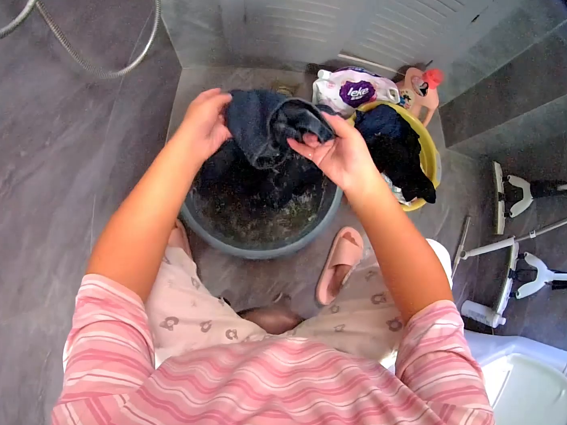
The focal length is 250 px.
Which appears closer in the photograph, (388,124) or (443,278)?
(443,278)

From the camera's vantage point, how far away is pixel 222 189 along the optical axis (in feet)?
2.25

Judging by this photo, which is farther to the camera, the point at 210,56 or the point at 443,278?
the point at 210,56

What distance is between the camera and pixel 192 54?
0.78 meters

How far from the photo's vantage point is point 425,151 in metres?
0.78

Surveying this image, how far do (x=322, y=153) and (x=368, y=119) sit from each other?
0.47 metres

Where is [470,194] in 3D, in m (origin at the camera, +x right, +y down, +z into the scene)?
(0.855, -0.092, 0.891)

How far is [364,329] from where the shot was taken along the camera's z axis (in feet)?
1.30

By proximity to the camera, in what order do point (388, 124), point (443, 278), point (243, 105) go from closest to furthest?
point (443, 278) → point (243, 105) → point (388, 124)

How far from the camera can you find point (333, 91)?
2.476 feet

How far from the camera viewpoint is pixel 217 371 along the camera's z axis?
25.7 centimetres

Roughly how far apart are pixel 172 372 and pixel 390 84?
2.837 ft

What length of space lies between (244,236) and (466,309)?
1071 millimetres

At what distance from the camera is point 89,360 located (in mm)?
143

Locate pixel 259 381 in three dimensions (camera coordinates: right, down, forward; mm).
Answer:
(-25, 220, 269)

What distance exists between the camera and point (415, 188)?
746mm

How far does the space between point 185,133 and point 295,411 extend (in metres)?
0.38

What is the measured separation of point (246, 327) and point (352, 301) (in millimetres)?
222

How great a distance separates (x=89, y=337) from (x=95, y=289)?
0.06 meters

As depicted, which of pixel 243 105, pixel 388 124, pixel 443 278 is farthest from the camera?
pixel 388 124

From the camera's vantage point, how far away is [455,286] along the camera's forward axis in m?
0.91

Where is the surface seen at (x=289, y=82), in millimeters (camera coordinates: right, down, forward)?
(33, -483, 834)
